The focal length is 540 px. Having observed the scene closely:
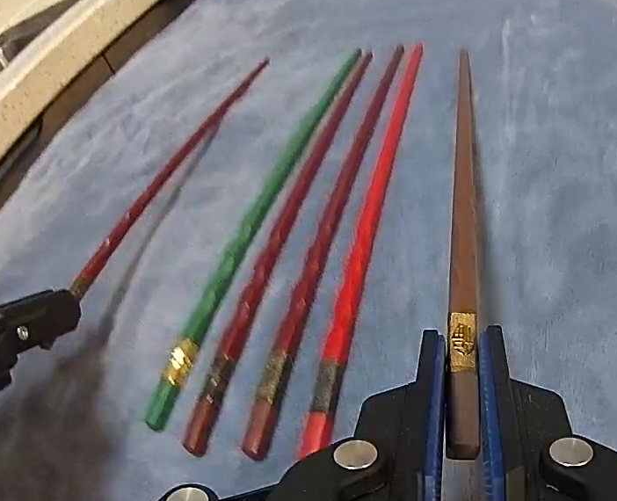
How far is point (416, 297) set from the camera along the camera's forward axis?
19.4 cm

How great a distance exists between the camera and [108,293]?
0.896 ft

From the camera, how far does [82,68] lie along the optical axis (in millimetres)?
516

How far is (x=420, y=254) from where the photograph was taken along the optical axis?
8.08 inches

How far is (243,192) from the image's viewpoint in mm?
275

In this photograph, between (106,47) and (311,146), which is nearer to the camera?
(311,146)

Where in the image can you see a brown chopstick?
(463, 195)

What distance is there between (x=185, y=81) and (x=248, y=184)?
6.52 inches

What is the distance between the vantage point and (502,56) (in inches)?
10.40

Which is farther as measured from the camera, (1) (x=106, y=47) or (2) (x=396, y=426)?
(1) (x=106, y=47)

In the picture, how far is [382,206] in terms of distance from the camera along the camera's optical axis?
22.9 cm

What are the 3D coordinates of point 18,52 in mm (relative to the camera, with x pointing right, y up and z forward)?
(-524, 315, 805)

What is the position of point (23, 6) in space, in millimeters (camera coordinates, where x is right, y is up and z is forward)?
(-628, 466, 940)

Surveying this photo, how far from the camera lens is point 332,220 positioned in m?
0.23

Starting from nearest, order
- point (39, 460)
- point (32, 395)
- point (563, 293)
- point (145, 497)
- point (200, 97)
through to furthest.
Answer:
point (563, 293), point (145, 497), point (39, 460), point (32, 395), point (200, 97)

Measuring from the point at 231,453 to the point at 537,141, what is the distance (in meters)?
0.18

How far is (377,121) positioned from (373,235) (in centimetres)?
7.7

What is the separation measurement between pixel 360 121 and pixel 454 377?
186 millimetres
